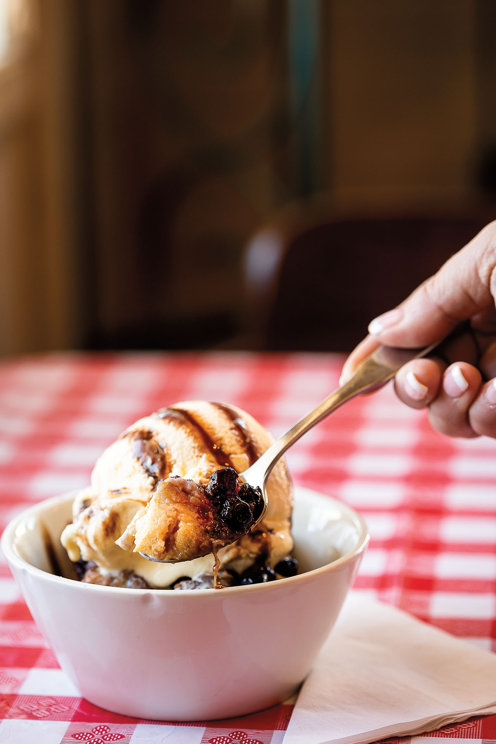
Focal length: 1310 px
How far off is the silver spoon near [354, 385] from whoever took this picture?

Maybe 45.2 cm.

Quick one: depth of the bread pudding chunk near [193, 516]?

It's roughly 37.7 cm from the lens.

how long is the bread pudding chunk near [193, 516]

Looks like 4.4 cm.

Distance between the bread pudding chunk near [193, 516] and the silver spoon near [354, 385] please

It's about 9.9 cm.

